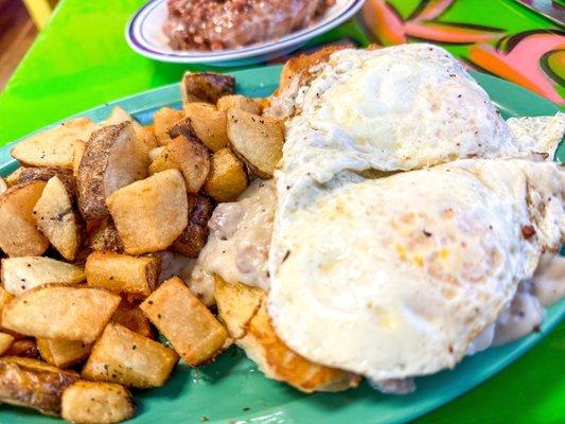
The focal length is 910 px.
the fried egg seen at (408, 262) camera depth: 30.0 centimeters
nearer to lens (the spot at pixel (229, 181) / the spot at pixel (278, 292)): the spot at pixel (278, 292)
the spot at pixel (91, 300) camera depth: 34.4 centimeters
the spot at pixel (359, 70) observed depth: 38.0 centimeters
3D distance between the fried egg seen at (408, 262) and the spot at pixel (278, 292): 4.5 centimeters
